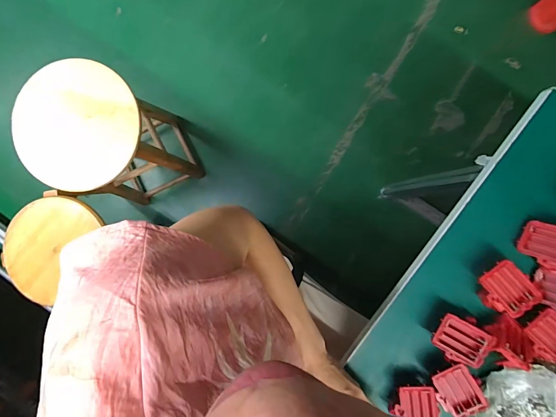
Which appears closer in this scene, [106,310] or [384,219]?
[106,310]

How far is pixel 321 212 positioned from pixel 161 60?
0.856m

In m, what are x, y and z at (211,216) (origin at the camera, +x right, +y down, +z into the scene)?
(-0.069, 0.008, 0.326)

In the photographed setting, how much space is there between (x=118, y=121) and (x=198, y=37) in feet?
2.420

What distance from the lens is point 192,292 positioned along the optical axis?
20.2 cm

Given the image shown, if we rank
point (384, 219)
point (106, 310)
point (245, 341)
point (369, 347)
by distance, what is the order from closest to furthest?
point (106, 310) → point (245, 341) → point (369, 347) → point (384, 219)

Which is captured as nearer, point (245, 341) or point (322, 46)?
point (245, 341)

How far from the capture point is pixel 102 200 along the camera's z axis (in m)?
1.089

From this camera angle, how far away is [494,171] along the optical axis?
0.487 m

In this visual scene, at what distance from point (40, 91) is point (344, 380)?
793mm

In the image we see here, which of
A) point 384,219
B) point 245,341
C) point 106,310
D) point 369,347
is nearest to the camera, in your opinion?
point 106,310

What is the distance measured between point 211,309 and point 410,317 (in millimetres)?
376

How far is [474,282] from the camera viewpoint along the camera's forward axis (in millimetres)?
476

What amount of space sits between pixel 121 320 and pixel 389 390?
1.490 feet

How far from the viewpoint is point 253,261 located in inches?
16.79

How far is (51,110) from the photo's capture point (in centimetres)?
66.1

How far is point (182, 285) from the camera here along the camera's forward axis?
0.196 meters

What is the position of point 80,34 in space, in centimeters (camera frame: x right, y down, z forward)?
(-75.7, -66.3, 118.0)

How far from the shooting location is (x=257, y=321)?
26.2cm

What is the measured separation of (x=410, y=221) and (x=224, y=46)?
3.084ft

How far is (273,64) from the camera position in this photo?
1.209 metres

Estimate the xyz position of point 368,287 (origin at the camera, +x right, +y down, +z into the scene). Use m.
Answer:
(0.306, 0.271, 1.135)
